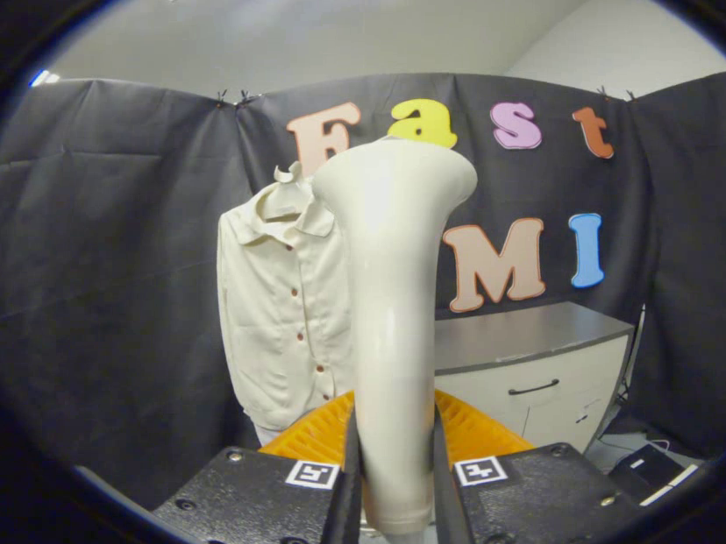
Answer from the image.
Where along the depth axis is the point at 489,320, counting from the camera (mm)? Answer in JSON.

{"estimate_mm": 721}

Guess how far the steamer at 393,310 is from the lens. Use mm. Answer in JSON.

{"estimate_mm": 104}

what is distance between the shirt at 279,318 and the point at 261,82
Use mm. Answer in JSON.

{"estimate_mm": 1200}

Distance of the point at 564,244 from the lens (mm)? Answer in JSON.

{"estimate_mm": 823}

